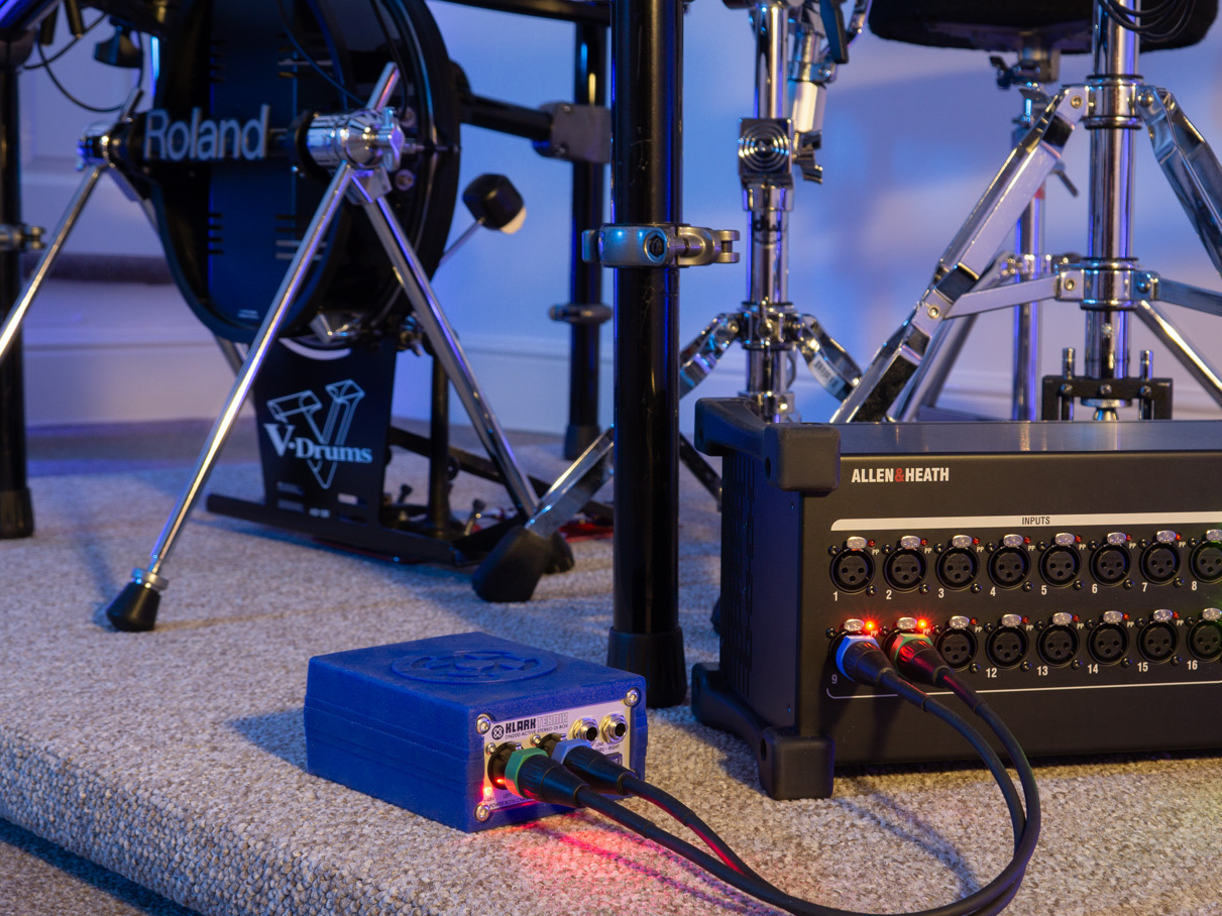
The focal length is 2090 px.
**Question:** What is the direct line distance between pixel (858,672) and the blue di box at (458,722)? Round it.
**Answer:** 20 centimeters

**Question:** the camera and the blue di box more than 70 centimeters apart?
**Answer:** yes

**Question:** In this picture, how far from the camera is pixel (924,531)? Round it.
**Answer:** 106 centimeters

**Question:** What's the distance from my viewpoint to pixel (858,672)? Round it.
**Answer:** 104 centimeters

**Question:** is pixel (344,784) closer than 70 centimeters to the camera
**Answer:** no

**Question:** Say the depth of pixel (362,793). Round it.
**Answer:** 107 centimeters

